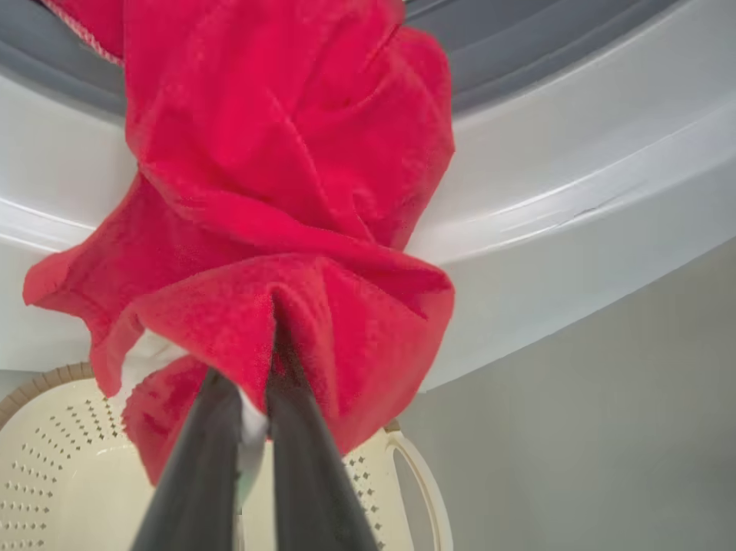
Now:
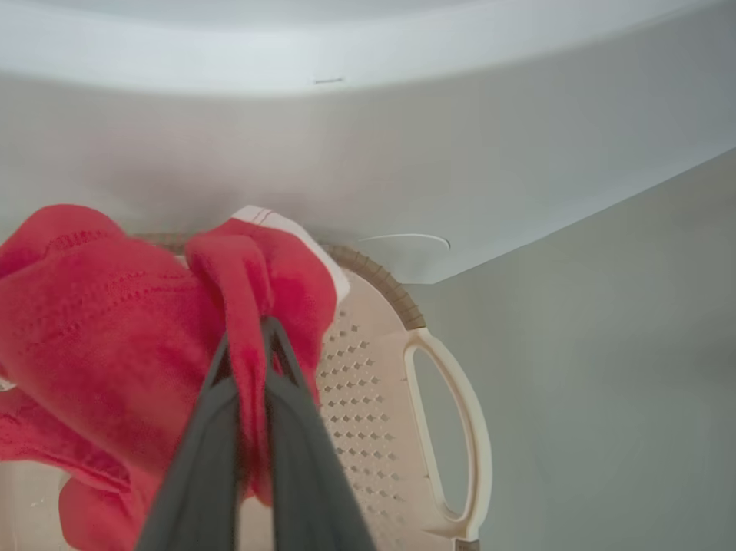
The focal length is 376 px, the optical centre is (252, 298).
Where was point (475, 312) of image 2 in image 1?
[475, 419]
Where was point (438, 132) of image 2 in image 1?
hidden
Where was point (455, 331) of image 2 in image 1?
[456, 436]
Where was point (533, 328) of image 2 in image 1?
[534, 436]
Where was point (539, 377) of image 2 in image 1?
[544, 485]
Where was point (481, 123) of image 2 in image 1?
hidden
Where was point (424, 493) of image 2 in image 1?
out of view
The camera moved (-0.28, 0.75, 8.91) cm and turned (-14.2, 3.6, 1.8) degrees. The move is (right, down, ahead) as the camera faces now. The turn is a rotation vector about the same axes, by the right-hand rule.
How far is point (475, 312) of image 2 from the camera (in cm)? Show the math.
In image 1: (475, 419)
Lens distortion: small
Corrected for the turn = (475, 419) rotated by (14.2, -3.6, -1.8) degrees = (437, 314)
Shift in x = 437 − 475 = -38 px
Pixels from centre = 437 − 252 = 185 px
Depth = (focal length × move right − pixels from centre × move ahead) / shift = (376 × (-0.28) − 185 × 8.91) / (-38) = (-105.28 − 1648.35) / (-38) = -1753.63 / (-38) = 46.1 cm
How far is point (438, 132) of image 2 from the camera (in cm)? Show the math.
In image 1: hidden, so can't triangulate
Estimated depth ≈ 16.2 cm
